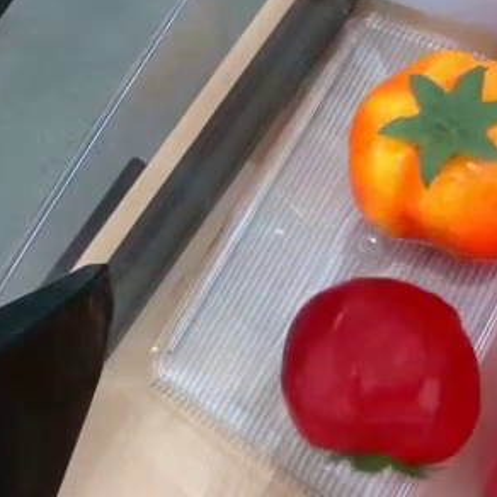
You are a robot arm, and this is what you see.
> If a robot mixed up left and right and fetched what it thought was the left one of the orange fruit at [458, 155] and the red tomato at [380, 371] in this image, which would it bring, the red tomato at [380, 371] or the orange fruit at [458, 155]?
the orange fruit
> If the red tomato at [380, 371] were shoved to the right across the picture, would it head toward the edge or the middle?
the edge
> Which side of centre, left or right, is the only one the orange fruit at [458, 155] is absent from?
left
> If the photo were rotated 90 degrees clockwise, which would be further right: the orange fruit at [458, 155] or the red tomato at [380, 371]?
the orange fruit
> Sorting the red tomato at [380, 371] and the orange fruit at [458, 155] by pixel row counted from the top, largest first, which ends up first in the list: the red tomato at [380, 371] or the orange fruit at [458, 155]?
the red tomato
